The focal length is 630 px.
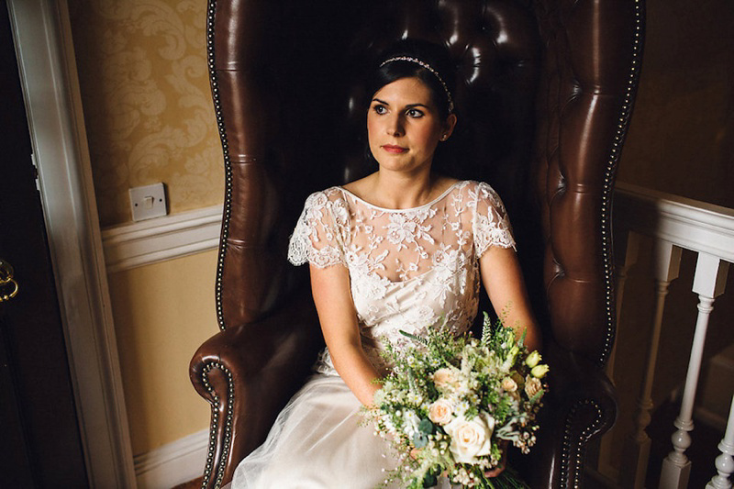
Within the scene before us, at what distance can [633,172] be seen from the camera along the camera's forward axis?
305cm

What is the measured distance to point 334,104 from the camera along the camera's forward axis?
208cm

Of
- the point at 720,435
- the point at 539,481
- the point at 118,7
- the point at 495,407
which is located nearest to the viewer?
the point at 495,407

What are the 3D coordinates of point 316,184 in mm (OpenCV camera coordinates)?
(-164, -193, 2041)

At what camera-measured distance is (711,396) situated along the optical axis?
318cm

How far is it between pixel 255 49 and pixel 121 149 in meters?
0.65

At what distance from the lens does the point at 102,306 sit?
210 centimetres

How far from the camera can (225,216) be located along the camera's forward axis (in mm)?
1821

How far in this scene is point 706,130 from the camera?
10.5 ft

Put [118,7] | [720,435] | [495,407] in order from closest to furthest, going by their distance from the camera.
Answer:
[495,407] → [118,7] → [720,435]

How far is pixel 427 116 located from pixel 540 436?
88cm

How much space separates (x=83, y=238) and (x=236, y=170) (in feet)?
2.01

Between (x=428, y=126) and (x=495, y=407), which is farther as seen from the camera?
(x=428, y=126)

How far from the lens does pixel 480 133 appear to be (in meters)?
2.04

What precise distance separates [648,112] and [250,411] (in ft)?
7.54

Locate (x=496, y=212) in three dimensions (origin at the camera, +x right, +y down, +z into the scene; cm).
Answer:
(38, -9, 184)

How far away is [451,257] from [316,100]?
0.67 metres

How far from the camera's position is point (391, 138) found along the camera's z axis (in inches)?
66.0

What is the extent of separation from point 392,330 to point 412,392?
0.50m

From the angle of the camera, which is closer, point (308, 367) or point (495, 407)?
point (495, 407)

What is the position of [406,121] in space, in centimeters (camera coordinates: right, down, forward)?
(11, -33, 169)

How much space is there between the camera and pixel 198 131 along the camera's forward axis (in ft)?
7.09

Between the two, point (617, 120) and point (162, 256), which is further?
point (162, 256)
